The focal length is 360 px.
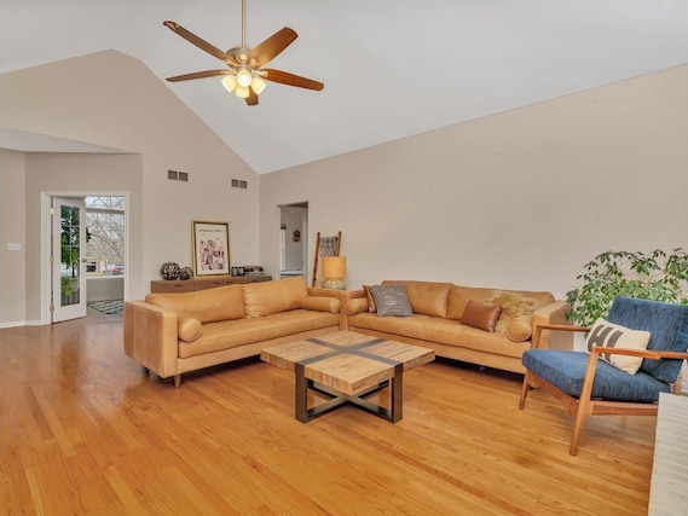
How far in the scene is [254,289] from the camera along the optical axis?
413cm

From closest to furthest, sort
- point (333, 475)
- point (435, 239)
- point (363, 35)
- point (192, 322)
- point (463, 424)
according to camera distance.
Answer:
point (333, 475) < point (463, 424) < point (192, 322) < point (363, 35) < point (435, 239)

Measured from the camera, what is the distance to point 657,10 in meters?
2.66

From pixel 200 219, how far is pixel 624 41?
5924 mm

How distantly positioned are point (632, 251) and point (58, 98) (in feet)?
21.9

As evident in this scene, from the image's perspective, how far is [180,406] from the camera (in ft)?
8.77

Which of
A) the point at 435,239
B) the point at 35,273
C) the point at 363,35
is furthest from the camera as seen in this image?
the point at 35,273

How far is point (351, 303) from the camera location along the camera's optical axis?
428 centimetres

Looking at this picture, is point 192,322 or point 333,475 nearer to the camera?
point 333,475

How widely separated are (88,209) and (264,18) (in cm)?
698

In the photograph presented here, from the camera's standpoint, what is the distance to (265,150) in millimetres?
6319

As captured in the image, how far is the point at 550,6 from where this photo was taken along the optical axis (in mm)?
2821

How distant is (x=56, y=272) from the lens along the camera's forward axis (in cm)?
576

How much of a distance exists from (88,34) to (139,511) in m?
4.96

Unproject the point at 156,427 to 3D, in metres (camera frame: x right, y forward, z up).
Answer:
(-1.23, 2.35, -1.11)

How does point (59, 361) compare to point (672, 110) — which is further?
point (59, 361)

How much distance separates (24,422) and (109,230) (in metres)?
7.60

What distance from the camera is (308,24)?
3.74 metres

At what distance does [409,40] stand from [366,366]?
10.1 ft

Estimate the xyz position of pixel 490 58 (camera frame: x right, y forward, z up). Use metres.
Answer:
(1.38, 3.42, 1.88)

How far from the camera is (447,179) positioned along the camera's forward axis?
14.7ft

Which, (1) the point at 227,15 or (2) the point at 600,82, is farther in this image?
(1) the point at 227,15

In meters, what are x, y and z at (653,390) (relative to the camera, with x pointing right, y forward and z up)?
(1.78, 2.10, -0.76)
